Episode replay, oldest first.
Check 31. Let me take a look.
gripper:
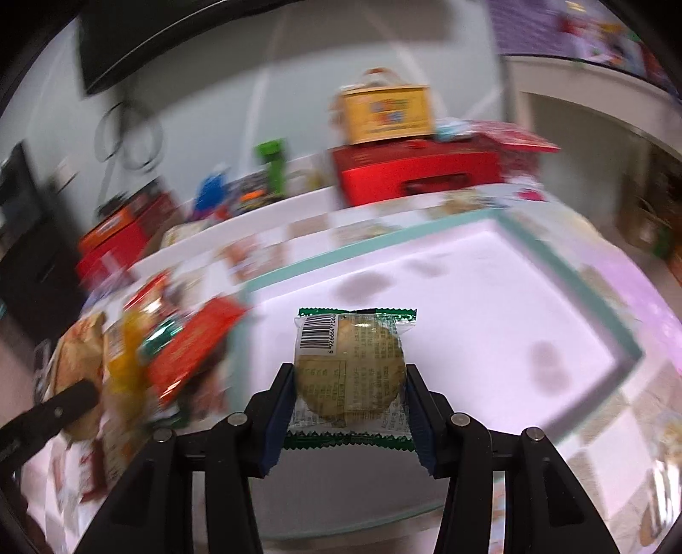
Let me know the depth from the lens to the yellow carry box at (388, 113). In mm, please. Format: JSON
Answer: {"value_mm": 473}
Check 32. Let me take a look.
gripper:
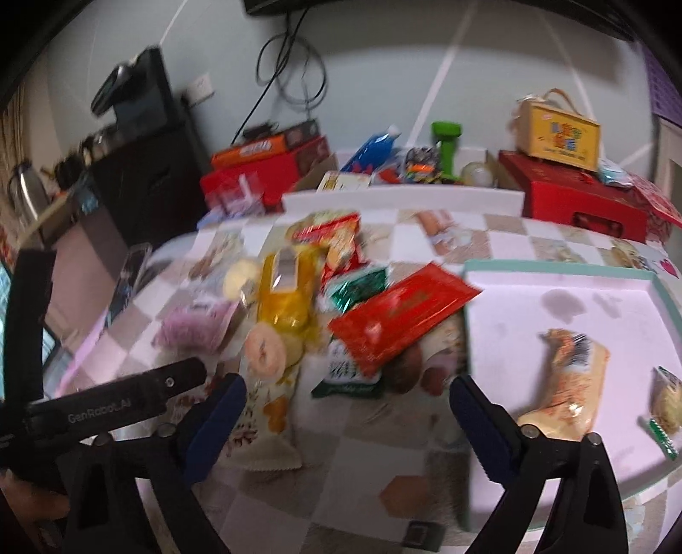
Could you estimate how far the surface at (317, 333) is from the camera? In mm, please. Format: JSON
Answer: {"value_mm": 242}
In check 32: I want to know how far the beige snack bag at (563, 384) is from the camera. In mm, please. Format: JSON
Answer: {"value_mm": 118}
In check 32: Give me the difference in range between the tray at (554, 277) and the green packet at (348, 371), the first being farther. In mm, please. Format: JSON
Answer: {"value_mm": 31}
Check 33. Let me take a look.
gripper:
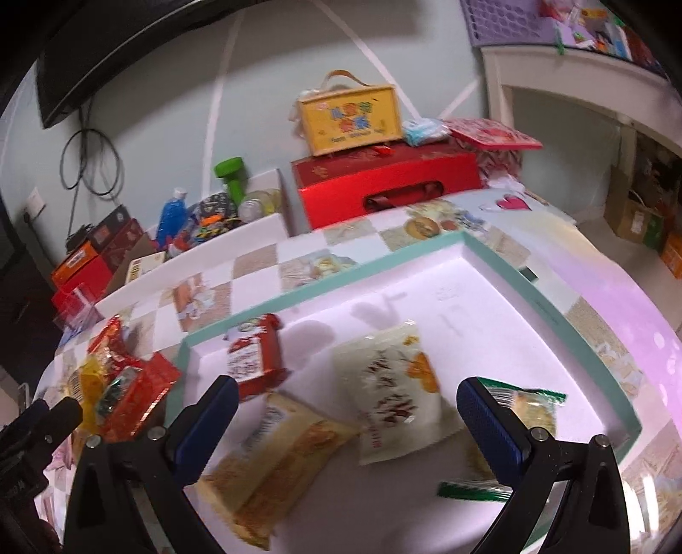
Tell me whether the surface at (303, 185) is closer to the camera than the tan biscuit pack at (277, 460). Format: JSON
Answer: {"value": false}
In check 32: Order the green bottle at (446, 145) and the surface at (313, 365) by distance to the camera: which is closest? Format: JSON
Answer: {"value": "surface at (313, 365)"}
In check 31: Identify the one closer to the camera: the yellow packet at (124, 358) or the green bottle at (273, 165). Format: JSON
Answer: {"value": "yellow packet"}
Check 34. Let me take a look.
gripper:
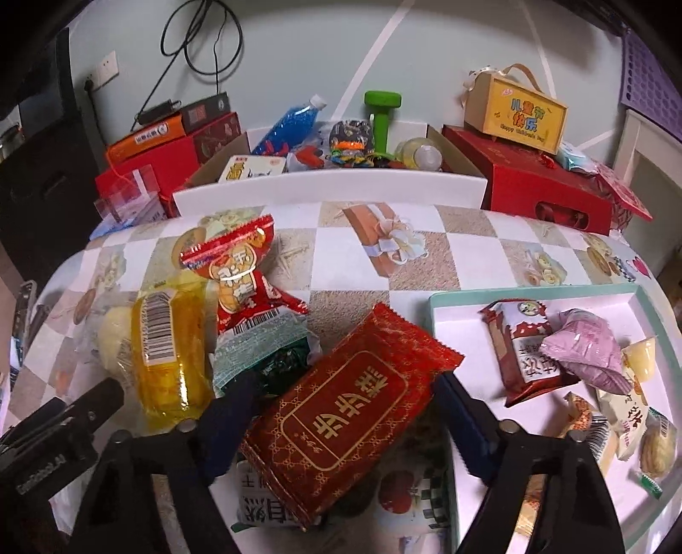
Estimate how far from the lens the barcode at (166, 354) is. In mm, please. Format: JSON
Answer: {"value_mm": 120}
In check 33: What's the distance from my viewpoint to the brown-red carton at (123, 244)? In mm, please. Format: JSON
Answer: {"value_mm": 468}
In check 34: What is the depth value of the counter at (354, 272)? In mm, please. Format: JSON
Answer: {"value_mm": 213}
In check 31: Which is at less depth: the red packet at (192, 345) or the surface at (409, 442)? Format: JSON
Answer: {"value": "surface at (409, 442)"}
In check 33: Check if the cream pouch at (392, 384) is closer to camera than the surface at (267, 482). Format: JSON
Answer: {"value": false}
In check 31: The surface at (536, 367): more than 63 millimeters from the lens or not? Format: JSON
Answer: {"value": true}
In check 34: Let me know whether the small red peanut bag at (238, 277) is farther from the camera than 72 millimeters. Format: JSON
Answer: {"value": true}
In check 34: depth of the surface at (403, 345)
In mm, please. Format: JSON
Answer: {"value_mm": 137}
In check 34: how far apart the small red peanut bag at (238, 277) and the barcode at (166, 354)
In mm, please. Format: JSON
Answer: {"value_mm": 65}
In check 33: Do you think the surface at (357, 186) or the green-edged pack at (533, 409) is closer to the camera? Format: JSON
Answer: {"value": "green-edged pack at (533, 409)"}
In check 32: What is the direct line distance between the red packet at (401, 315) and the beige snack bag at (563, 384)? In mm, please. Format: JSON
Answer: {"value_mm": 130}
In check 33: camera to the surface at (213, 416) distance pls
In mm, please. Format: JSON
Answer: {"value_mm": 79}
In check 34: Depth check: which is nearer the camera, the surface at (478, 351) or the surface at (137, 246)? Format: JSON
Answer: {"value": "surface at (478, 351)"}
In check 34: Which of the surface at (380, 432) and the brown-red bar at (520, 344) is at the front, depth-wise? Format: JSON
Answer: {"value": "surface at (380, 432)"}
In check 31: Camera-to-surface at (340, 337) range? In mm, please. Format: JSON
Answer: {"value_mm": 119}
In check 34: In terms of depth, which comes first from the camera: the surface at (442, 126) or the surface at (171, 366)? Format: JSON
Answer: {"value": "surface at (171, 366)"}
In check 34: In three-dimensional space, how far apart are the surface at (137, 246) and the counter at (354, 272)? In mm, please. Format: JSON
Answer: {"value_mm": 258}
